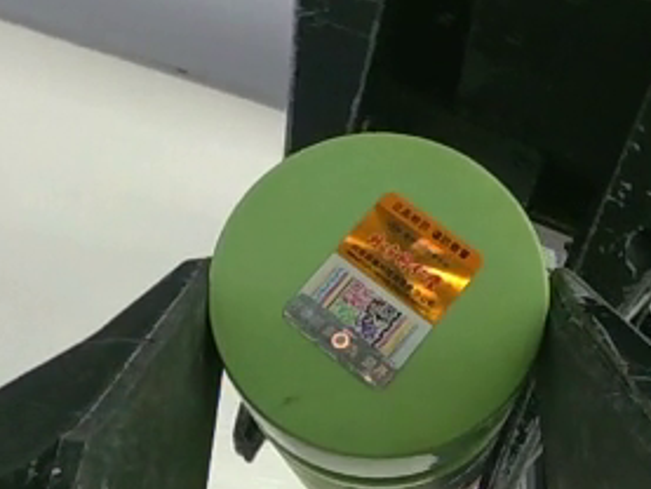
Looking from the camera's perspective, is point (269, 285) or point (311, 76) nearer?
point (269, 285)

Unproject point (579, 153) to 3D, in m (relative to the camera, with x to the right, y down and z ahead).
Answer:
(0.058, -0.021, 0.205)

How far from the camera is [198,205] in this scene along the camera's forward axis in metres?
0.693

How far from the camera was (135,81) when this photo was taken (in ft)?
2.475

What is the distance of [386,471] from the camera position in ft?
0.430

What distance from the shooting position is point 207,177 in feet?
2.339

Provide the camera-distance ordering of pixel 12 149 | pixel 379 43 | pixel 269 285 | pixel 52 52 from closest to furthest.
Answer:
1. pixel 269 285
2. pixel 379 43
3. pixel 12 149
4. pixel 52 52

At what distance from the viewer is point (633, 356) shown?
10.4 cm

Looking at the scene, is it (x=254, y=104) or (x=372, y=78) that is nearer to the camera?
(x=372, y=78)

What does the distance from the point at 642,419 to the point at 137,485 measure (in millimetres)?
52

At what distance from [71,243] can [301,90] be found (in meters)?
0.468

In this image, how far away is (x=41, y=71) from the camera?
0.726 meters

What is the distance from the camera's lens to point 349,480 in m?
0.142

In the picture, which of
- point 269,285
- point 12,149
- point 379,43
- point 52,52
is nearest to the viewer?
point 269,285

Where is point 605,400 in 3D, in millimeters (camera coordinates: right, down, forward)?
(31, 17, 100)

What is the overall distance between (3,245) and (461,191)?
0.536 metres

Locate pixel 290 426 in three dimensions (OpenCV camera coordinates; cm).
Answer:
(-0.5, 2.4, 12.6)

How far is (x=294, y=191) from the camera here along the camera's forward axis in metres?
0.138

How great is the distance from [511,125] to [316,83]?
47mm

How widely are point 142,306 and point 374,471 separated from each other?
40 millimetres

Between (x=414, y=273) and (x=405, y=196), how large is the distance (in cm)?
1.2

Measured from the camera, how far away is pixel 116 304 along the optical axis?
0.618 m
